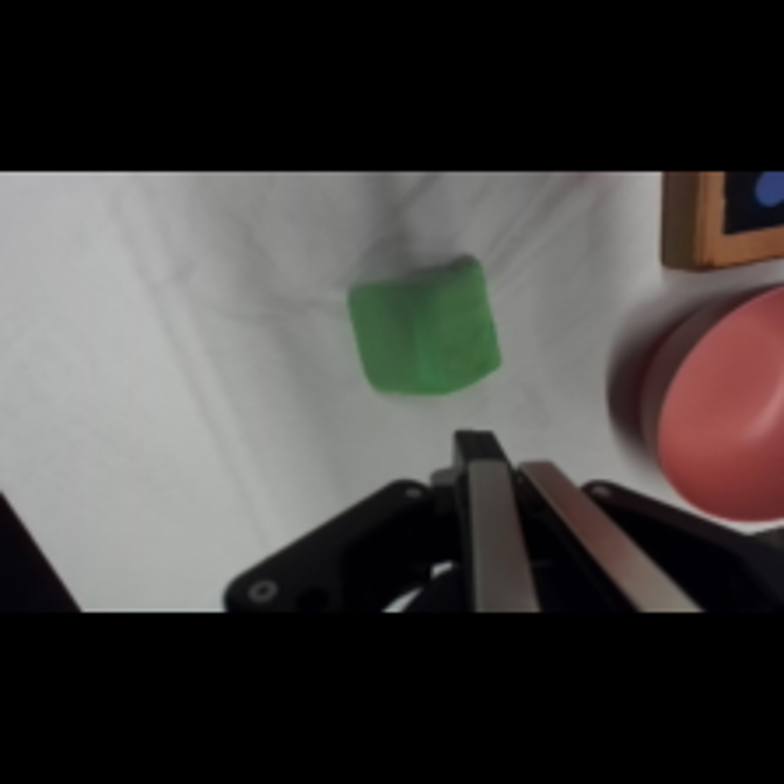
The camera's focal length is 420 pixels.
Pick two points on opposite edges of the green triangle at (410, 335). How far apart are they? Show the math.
Real span ~ 9.9 cm
Opposite edges: (358, 349), (490, 316)
Apparent span = sqrt((490 - 358)**2 + (349 - 316)**2) = 136 px
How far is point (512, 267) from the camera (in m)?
0.308
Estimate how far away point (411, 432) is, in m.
0.349
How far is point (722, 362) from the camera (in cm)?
33.1
